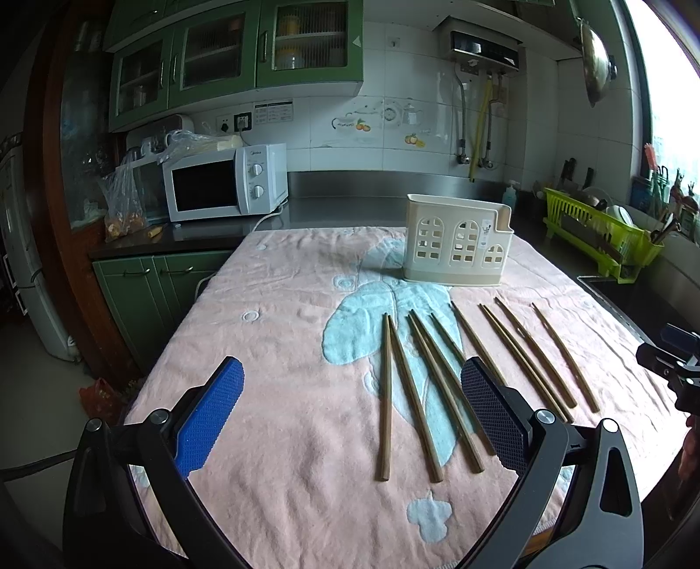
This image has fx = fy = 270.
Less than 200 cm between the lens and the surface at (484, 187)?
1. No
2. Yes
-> 2
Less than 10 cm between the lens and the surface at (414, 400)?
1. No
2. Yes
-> 1
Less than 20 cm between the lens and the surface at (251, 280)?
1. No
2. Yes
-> 1
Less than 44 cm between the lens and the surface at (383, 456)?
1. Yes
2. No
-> 1
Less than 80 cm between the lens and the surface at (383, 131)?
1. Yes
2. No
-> 2
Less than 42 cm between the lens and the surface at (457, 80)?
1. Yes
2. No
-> 2
